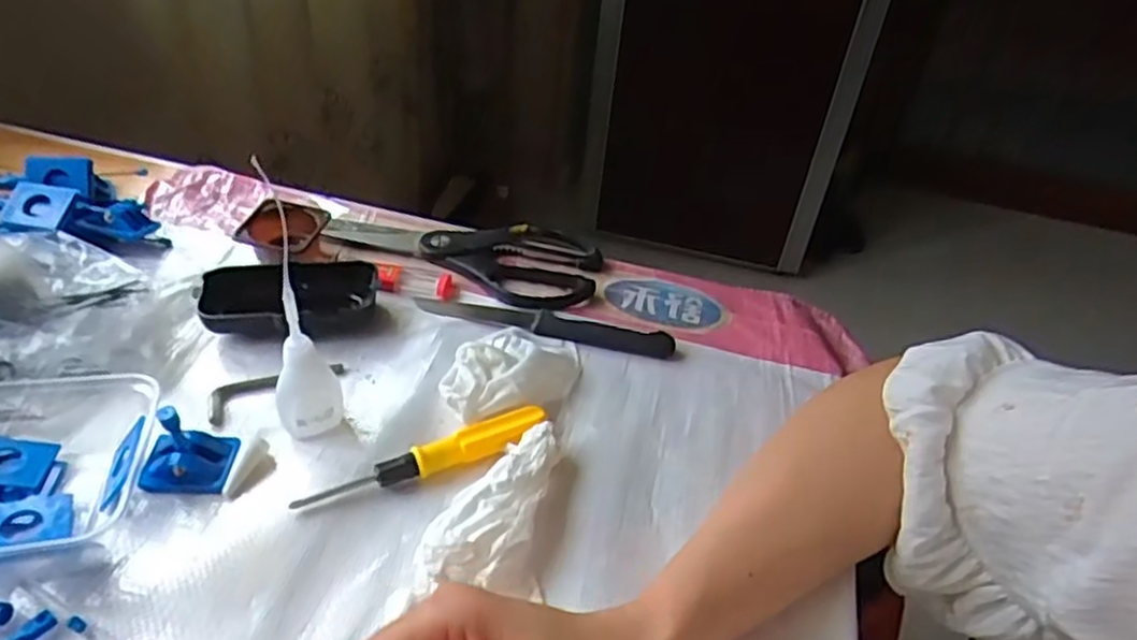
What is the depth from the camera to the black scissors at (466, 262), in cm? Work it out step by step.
Edge pixels: (327, 223), (596, 289)
Physical size across the line of sight ~ 20.7 cm
Apparent size = sqrt((596 - 327)**2 + (289 - 223)**2) = 277 px
Focal length ~ 780 px
Depth = focal length * physical size / apparent size = 780 * 20.7 / 277 = 58.3 cm
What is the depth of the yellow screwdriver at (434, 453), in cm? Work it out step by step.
Edge pixels: (291, 509), (544, 409)
Physical size across the line of sight ~ 14.9 cm
Apparent size = sqrt((544 - 291)**2 + (509 - 409)**2) = 272 px
Depth = focal length * physical size / apparent size = 780 * 14.9 / 272 = 42.7 cm
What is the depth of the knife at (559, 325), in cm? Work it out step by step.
Edge pixels: (413, 300), (675, 348)
Physical size across the line of sight ~ 18.0 cm
Apparent size = sqrt((675 - 413)**2 + (348 - 300)**2) = 266 px
Depth = focal length * physical size / apparent size = 780 * 18.0 / 266 = 52.8 cm
